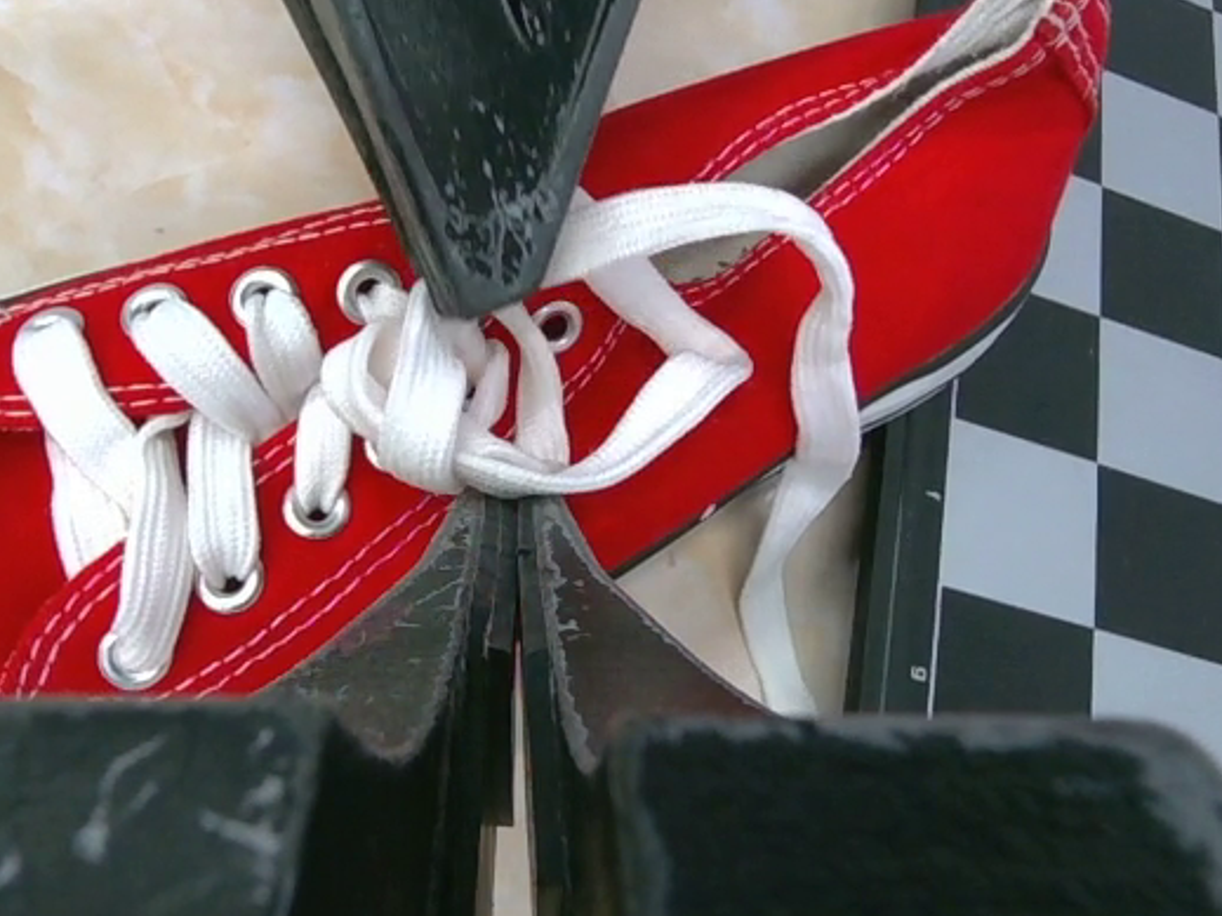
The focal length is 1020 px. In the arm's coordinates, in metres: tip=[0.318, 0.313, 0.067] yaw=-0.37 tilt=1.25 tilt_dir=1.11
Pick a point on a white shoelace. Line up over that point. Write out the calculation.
White shoelace: at (406, 387)
Where the gripper would land: (452, 563)
Offset right in the picture ≈ -0.019 m
Offset up in the picture ≈ 0.011 m
Picture right, in the arm's axes = (cos(yaw), sin(yaw)) = (cos(-0.37), sin(-0.37)) = (0.932, -0.362)
Picture up, in the arm's axes = (-sin(yaw), cos(yaw)) = (0.362, 0.932)
Move = offset right × picture right + offset up × picture up = -0.019 × (0.932, -0.362) + 0.011 × (0.362, 0.932) = (-0.014, 0.017) m
New position = tip + move = (0.318, 0.313) + (-0.014, 0.017) = (0.304, 0.330) m
Length of the move = √((-0.014)² + 0.017²) = 0.022 m
Already lined up (within 0.02 m)? 0.022 ≥ 0.02, so no
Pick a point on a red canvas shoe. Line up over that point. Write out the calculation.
Red canvas shoe: at (81, 502)
Where the gripper would land: (452, 563)
Offset right in the picture ≈ -0.061 m
Offset up in the picture ≈ -0.001 m
Picture right, in the arm's axes = (cos(yaw), sin(yaw)) = (cos(-0.37), sin(-0.37)) = (0.932, -0.362)
Picture up, in the arm's axes = (-sin(yaw), cos(yaw)) = (0.362, 0.932)
Move = offset right × picture right + offset up × picture up = -0.061 × (0.932, -0.362) + (-0.001) × (0.362, 0.932) = (-0.057, 0.021) m
New position = tip + move = (0.318, 0.313) + (-0.057, 0.021) = (0.261, 0.334) m
Length of the move = √((-0.057)² + 0.021²) = 0.061 m
Already lined up (within 0.02 m)? 0.061 ≥ 0.02, so no
